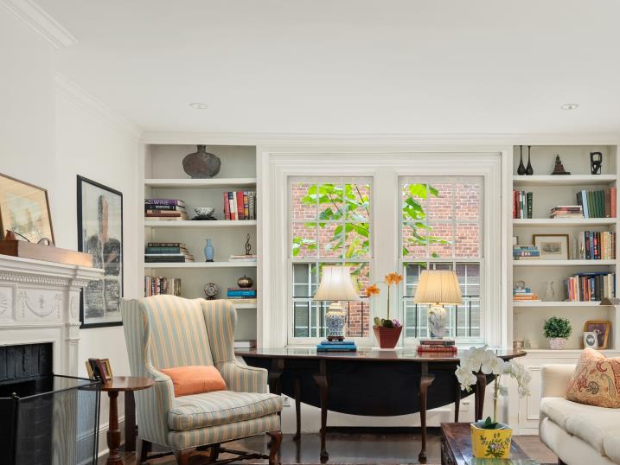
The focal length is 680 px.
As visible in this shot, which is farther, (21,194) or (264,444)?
(264,444)

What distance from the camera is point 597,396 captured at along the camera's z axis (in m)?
3.83

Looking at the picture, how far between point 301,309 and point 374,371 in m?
1.16

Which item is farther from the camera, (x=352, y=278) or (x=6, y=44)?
(x=352, y=278)

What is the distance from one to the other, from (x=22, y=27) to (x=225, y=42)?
0.95 meters

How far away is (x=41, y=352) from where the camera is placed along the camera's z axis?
317 centimetres

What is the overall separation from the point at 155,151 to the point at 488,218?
2.89 meters

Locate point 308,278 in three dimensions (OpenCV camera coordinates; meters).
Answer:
(0.00, 0.40, 5.86)

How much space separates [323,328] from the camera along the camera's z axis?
5776 millimetres

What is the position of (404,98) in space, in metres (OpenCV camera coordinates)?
(0.65, -0.89, 4.70)

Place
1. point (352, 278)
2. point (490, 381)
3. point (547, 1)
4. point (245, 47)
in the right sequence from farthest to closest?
point (352, 278) > point (490, 381) > point (245, 47) > point (547, 1)

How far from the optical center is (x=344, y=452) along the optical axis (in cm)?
470

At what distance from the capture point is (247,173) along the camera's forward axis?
605 cm

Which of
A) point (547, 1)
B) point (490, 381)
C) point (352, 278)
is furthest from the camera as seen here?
point (352, 278)

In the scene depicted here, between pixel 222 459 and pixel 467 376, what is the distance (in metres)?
2.20

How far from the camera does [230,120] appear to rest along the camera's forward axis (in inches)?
215

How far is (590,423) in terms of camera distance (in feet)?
10.7

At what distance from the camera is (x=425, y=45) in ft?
12.3

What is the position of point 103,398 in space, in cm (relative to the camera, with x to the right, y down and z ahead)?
(-148, 122, 510)

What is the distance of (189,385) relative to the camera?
4.26 m

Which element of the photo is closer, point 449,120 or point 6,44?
point 6,44

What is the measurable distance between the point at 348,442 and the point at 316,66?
272 centimetres

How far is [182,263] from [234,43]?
238 centimetres
